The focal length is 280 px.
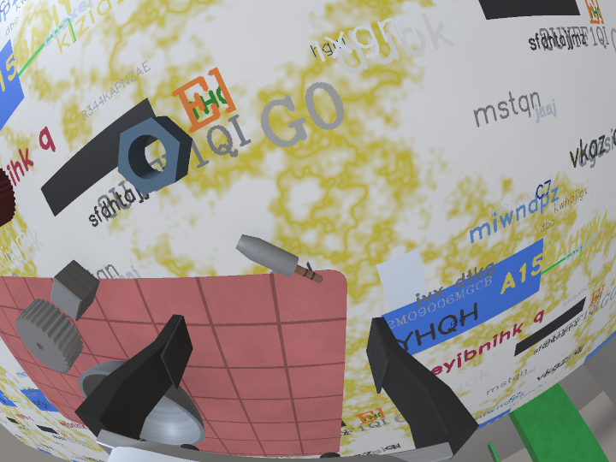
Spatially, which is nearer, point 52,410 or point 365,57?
point 365,57

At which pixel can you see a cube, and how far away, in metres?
[74,290], 0.107 metres

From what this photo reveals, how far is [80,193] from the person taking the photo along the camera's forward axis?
106 millimetres

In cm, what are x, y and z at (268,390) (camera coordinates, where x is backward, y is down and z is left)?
(-16.3, 10.3, 2.6)

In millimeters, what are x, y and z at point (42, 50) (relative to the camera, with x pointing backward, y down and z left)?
(-74, -88, 129)

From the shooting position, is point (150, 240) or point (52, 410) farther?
point (52, 410)

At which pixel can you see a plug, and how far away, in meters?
(274, 257), 0.113 meters

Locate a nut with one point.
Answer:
(137, 158)

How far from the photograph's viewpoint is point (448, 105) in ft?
0.325

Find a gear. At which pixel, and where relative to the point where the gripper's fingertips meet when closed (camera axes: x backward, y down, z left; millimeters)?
(50, 334), offset (5, 17, 147)

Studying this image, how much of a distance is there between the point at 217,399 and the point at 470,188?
200mm

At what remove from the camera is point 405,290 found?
0.134m

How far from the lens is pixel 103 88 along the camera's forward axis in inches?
3.48

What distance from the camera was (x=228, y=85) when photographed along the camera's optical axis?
9.4cm

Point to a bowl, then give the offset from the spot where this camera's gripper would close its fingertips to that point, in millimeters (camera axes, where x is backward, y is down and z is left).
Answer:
[162,416], offset (-42, 93, 96)

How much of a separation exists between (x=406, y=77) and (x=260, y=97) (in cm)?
5.7

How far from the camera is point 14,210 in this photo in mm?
104

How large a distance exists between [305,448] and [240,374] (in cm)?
12.6

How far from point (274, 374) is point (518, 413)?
171.3cm

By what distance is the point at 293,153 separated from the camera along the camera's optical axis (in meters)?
0.106

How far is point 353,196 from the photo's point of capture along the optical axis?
114 mm

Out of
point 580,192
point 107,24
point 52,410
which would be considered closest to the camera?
point 107,24
